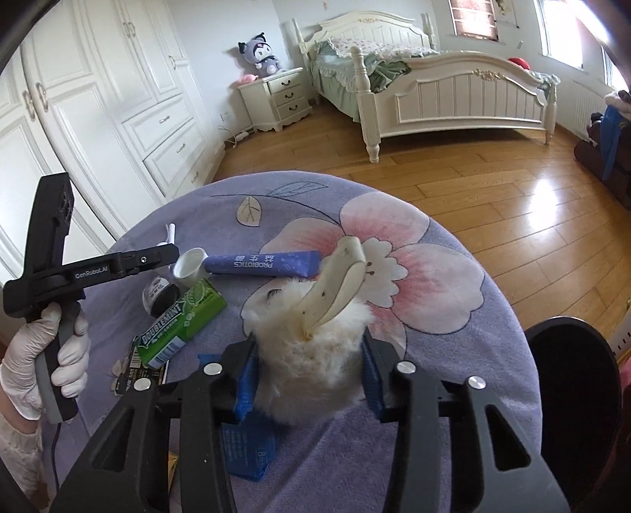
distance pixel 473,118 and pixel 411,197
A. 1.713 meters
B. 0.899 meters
B
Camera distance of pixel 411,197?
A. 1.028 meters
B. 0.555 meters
A
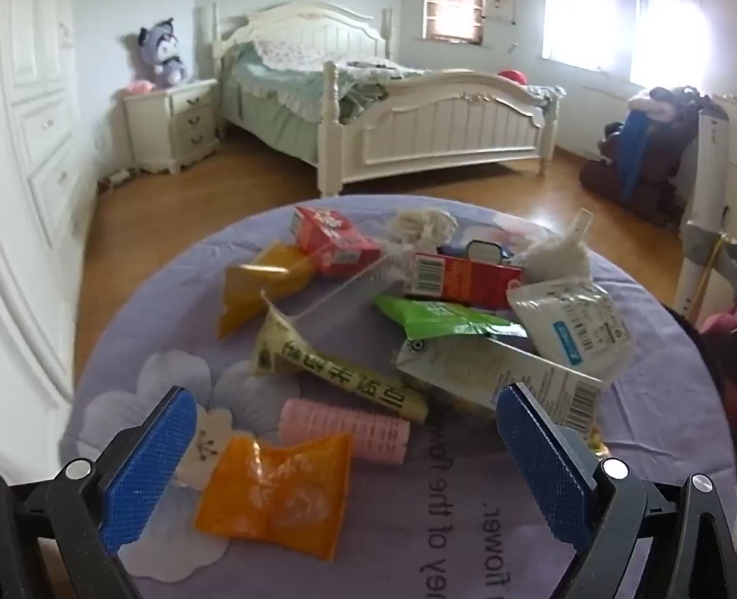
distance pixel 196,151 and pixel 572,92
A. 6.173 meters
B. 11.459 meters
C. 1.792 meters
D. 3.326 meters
D
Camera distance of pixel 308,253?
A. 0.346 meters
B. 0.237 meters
A
